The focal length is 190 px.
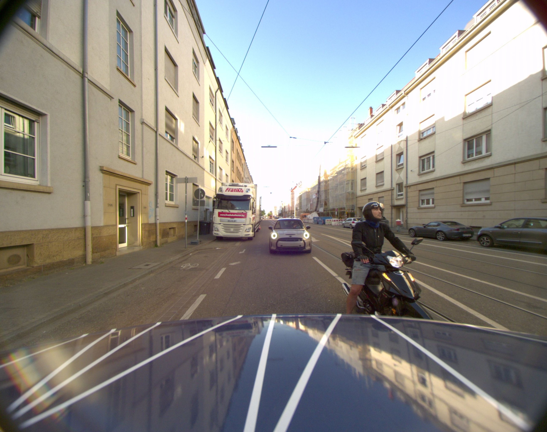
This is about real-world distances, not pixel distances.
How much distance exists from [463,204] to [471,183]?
4.91 feet

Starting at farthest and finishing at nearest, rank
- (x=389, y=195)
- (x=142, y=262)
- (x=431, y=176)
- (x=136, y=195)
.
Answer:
(x=389, y=195)
(x=431, y=176)
(x=136, y=195)
(x=142, y=262)

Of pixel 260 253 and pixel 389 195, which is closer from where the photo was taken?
pixel 260 253

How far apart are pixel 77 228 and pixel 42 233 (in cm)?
83

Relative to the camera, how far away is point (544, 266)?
639 cm

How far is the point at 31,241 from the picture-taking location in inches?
168

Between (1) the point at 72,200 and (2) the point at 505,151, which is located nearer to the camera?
(1) the point at 72,200

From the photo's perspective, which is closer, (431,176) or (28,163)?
(28,163)

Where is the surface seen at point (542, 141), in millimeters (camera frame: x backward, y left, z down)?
(-10251, -14277, -4094)

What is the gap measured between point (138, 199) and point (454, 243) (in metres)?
17.0

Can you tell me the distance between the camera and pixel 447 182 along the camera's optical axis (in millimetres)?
15634

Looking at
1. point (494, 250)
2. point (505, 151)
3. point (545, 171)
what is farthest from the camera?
point (505, 151)

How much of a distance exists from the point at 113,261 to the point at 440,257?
12.2 metres

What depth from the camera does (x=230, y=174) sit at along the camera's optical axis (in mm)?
28482

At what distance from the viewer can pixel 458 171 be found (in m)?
14.7

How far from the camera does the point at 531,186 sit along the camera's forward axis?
420 inches

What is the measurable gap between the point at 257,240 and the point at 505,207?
15589 millimetres

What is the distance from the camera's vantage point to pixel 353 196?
1251 inches

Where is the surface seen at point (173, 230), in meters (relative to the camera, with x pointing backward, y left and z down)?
(-11.01, 5.80, 0.71)

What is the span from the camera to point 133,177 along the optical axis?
25.3 ft

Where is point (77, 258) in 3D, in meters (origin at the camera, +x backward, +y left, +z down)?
(-5.35, 5.48, 1.13)

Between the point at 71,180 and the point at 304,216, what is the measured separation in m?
47.9

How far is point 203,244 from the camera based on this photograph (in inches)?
423
